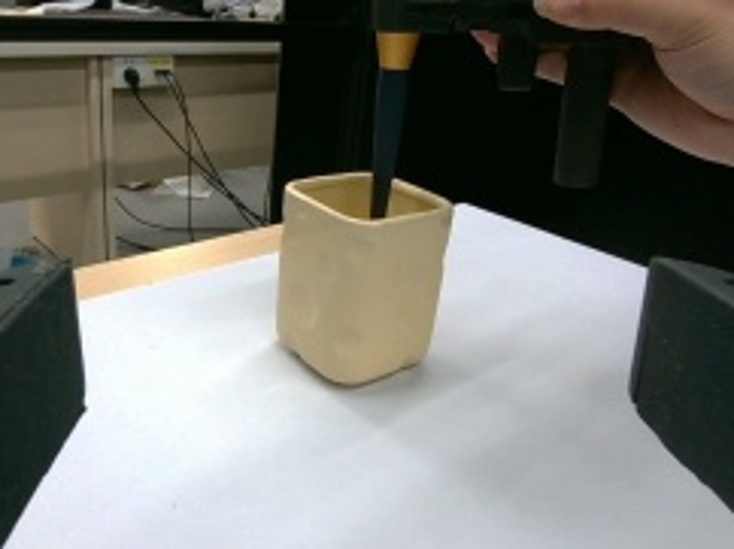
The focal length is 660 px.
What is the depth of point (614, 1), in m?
0.284
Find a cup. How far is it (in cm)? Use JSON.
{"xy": [362, 265], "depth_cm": 36.0}
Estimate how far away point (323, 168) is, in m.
1.619
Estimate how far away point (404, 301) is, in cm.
38.7
